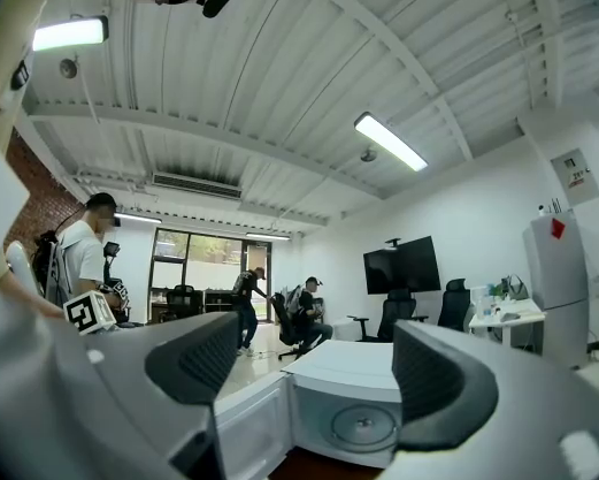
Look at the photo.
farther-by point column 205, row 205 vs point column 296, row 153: 88 cm
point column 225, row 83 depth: 135 cm
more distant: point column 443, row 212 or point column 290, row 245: point column 290, row 245
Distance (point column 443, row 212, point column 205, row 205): 432 cm
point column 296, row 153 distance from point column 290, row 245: 299 cm
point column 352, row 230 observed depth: 370 cm
